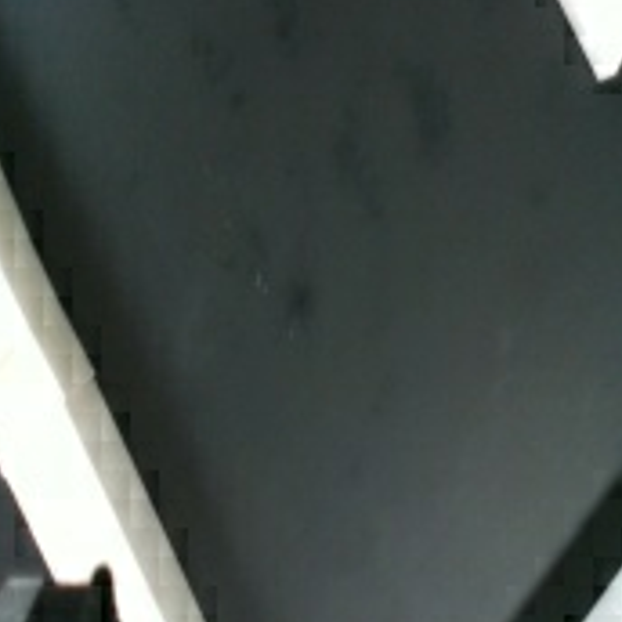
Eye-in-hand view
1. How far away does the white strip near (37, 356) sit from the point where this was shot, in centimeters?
16.6 centimeters, roughly.
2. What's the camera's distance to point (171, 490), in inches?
Looks like 7.9 inches.
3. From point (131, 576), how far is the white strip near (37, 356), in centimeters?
About 4.4 centimeters, straight-line.
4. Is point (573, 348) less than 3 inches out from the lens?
Nope
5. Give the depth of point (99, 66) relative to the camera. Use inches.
Its depth is about 7.6 inches.
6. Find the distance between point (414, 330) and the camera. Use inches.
That's 8.0 inches.
